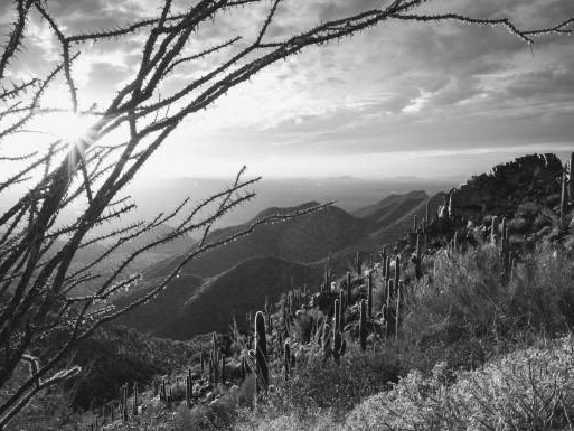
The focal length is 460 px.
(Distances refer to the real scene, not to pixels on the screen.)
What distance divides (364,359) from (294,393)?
3.43ft

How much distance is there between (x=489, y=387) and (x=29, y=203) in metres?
2.54

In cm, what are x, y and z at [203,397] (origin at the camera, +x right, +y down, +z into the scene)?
(-299, 651, 1657)

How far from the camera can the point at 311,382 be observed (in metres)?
5.72

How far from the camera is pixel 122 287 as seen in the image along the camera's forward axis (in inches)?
56.7

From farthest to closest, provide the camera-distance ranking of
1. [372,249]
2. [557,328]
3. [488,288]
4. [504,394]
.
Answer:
[372,249]
[488,288]
[557,328]
[504,394]

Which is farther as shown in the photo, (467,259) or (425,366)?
(467,259)

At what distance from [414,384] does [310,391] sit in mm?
2342

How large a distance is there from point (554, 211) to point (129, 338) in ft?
107

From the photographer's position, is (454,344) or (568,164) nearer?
(454,344)

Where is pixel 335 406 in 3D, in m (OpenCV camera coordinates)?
(0.49, 1.93, 4.66)

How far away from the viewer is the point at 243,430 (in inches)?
205

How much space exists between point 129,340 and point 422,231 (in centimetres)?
2702

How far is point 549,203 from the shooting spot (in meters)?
16.1

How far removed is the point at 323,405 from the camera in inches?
204

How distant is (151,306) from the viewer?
58609 millimetres

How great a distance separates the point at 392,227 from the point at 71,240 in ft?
239

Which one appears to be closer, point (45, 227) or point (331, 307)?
point (45, 227)

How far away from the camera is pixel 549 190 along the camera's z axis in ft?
58.5

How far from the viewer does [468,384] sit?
9.36 ft

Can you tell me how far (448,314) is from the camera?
6105 millimetres

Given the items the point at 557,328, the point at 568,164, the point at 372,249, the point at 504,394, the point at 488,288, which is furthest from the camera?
the point at 372,249

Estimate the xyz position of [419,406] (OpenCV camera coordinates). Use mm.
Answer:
(787, 1140, 2747)
